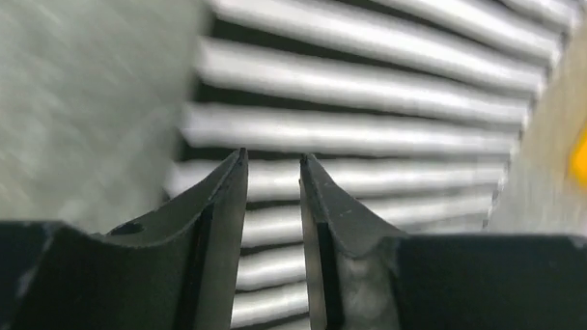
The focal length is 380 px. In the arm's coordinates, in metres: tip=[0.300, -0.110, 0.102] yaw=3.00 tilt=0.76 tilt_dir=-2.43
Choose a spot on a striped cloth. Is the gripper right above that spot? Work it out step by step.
Striped cloth: at (393, 20)
Where the gripper would land: (196, 101)
Offset right in the picture ~ 0.152 m
Offset up in the picture ~ 0.041 m
Picture right, in the arm's axes = (cos(yaw), sin(yaw)) = (cos(3.00), sin(3.00)) = (-0.990, 0.141)
Picture up, in the arm's axes = (-sin(yaw), cos(yaw)) = (-0.141, -0.990)
Move = offset right * picture right + offset up * picture up = 0.152 * (-0.990, 0.141) + 0.041 * (-0.141, -0.990) = (-0.156, -0.019) m
New position = tip + move = (0.300, -0.110) + (-0.156, -0.019) = (0.144, -0.129) m
Distance to move = sqrt((-0.156)**2 + (-0.019)**2) = 0.157 m
Lined up (within 0.02 m)? 0.157 >= 0.02, so no
